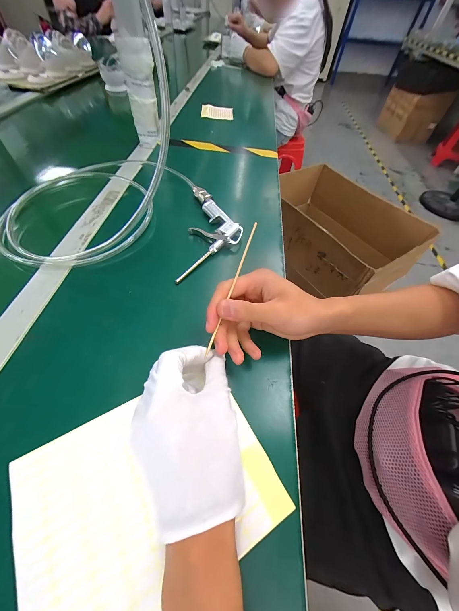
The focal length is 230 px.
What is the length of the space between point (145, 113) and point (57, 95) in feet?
2.009

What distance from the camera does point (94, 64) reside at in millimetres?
967

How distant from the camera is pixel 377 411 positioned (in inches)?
14.46

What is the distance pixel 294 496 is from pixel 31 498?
0.211m

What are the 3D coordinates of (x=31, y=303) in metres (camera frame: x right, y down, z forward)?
(-0.245, -0.003, 0.283)

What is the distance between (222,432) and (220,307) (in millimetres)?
105

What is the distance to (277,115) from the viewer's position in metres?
1.348

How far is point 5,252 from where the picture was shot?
0.329m

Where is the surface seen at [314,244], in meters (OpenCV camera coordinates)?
(0.316, -0.228, 0.854)

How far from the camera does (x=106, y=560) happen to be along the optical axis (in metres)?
0.166

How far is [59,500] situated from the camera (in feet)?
0.595

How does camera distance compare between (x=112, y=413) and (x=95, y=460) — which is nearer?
(x=95, y=460)

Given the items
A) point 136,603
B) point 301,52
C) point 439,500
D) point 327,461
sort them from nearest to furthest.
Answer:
point 136,603 < point 439,500 < point 327,461 < point 301,52

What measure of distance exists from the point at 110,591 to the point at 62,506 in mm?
66

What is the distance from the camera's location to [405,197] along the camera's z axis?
212.9 cm

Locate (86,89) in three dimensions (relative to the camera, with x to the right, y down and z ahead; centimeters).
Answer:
(-61.7, -93.4, 98.7)

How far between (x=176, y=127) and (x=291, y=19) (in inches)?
31.09

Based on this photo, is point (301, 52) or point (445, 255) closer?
point (301, 52)

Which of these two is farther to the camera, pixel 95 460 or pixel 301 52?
pixel 301 52

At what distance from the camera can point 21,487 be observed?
183 millimetres

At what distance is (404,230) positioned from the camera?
3.300 ft

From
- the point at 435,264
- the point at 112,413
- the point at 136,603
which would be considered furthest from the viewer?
the point at 435,264

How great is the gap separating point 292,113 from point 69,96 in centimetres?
114.8
